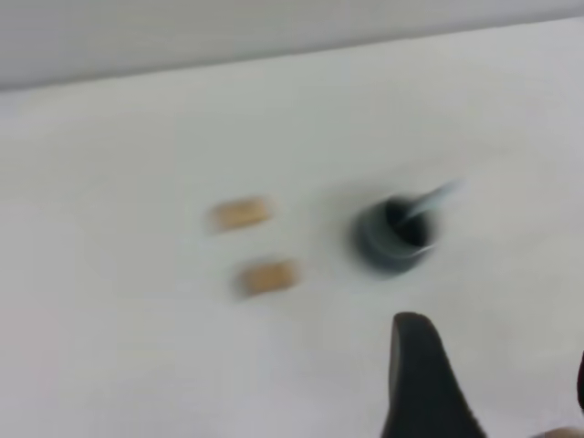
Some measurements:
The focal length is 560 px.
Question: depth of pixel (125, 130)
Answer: 27.7 in

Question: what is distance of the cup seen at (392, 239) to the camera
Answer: 25.1 in

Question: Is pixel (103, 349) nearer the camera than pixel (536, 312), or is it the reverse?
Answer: pixel (103, 349)

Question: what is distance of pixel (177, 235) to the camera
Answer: 26.3 in

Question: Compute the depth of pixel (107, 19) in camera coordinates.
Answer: 25.6 in

